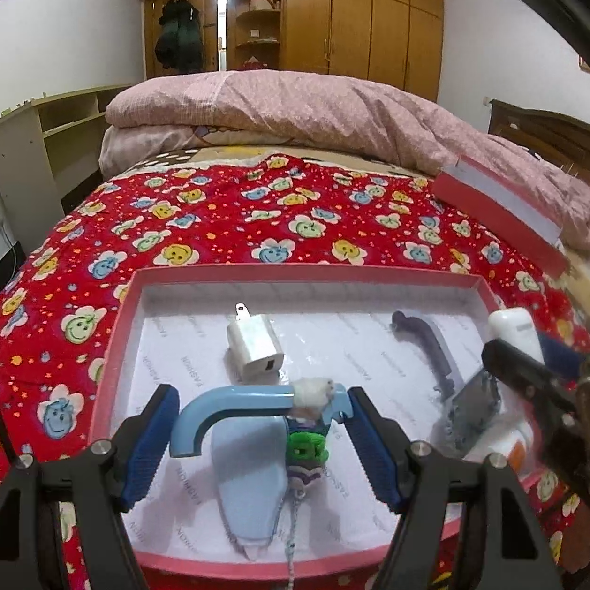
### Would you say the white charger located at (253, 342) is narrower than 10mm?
no

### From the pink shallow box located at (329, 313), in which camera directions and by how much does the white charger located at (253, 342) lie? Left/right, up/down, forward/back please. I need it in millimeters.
left 54, down 17 and back 44

